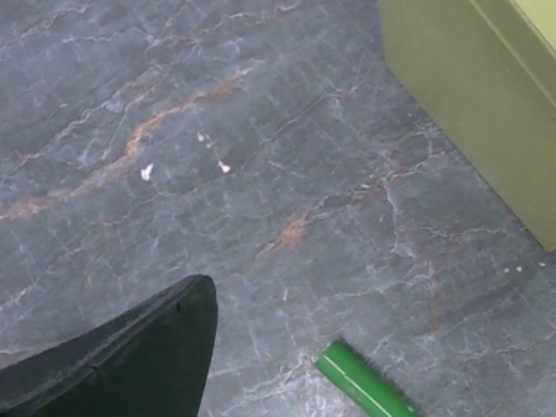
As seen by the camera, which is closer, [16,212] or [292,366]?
[292,366]

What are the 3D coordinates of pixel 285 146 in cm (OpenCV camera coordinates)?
(0.6, -3.7, 38.8)

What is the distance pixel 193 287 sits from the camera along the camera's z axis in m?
0.139

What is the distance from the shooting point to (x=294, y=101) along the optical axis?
0.392 meters

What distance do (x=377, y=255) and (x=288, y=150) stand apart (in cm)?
8.3

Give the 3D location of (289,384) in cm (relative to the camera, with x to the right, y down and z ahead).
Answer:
(0.8, 10.0, 36.5)

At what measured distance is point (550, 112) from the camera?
0.673ft

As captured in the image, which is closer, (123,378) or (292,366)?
(123,378)

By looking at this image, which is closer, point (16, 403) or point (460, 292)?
point (16, 403)

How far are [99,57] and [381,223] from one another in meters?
0.207

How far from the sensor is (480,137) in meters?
0.305

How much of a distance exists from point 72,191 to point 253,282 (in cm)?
12.5

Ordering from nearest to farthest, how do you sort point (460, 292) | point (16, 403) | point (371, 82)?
point (16, 403) < point (460, 292) < point (371, 82)

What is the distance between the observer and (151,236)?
1.303 feet

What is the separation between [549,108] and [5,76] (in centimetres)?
35.2

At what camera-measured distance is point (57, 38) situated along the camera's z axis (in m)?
0.432

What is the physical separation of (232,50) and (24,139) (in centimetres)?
13.9

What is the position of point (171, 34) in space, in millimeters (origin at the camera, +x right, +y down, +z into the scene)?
(-64, -109, 416)

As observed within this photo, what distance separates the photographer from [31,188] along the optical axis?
1.373 ft

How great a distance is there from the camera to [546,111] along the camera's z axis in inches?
8.22

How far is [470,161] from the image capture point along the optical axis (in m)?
0.358

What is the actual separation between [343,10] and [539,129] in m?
0.202

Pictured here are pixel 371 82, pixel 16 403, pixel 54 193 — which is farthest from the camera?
pixel 54 193
